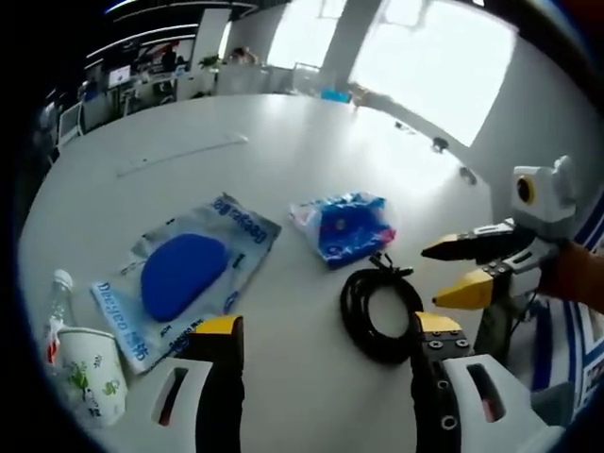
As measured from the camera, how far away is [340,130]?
24.55 inches

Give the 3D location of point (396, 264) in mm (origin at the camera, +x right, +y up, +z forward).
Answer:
(104, -45, 262)

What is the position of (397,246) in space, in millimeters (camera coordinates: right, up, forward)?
(115, -22, 288)

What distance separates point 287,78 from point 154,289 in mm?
1777

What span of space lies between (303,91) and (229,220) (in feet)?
5.660

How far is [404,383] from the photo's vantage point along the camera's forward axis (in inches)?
5.85

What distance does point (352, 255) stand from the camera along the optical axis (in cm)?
24.0

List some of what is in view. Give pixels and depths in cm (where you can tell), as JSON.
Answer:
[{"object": "tabletop", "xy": [311, 132], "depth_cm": 52.8}, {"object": "coiled black cable", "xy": [380, 313]}, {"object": "paper cup", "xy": [86, 370]}, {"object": "small bottle", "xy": [57, 293]}]

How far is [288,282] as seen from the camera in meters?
0.200

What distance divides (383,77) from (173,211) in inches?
102.88

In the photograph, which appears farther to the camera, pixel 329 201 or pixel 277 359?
pixel 329 201

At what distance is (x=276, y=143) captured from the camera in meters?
0.417

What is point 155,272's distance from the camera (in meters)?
0.145

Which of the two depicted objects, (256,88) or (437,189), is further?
(256,88)

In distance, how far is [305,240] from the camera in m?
0.246

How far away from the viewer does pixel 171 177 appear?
0.827 ft

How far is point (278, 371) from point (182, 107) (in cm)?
85.9

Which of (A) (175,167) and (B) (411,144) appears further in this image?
(B) (411,144)
